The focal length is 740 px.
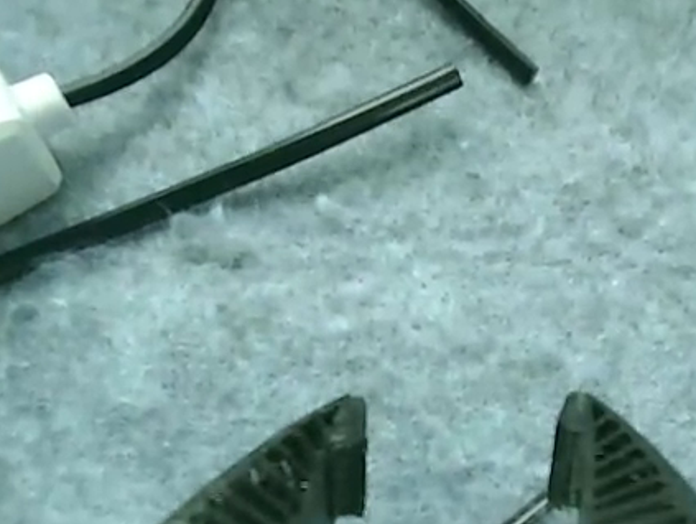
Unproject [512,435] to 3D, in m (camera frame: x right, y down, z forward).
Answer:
(0.030, 0.032, 0.135)

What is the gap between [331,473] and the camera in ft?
0.341

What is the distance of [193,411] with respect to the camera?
0.141 meters

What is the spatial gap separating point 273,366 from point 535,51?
0.087 m

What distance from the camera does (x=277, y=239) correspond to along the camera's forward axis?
0.151 meters

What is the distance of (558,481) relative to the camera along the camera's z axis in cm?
11.0

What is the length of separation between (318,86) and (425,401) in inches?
2.78

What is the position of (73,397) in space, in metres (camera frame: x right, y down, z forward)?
(-0.051, 0.025, 0.144)

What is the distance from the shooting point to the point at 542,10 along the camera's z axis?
0.162 m

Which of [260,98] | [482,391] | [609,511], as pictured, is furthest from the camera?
[260,98]

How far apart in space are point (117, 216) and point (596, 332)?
9.7 cm

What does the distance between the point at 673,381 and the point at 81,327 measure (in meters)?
0.114

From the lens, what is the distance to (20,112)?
0.134 metres

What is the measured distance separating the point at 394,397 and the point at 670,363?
0.175ft

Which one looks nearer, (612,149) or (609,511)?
(609,511)

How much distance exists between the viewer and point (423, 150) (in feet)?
0.506

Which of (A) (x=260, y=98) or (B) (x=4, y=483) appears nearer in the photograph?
(B) (x=4, y=483)

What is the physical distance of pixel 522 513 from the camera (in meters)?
0.130

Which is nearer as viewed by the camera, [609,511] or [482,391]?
[609,511]

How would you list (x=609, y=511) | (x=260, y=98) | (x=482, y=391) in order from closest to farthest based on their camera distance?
(x=609, y=511)
(x=482, y=391)
(x=260, y=98)

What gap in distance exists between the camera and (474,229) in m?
0.148

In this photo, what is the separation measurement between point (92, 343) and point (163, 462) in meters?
0.027

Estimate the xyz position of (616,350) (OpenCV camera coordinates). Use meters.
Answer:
(0.051, 0.017, 0.138)
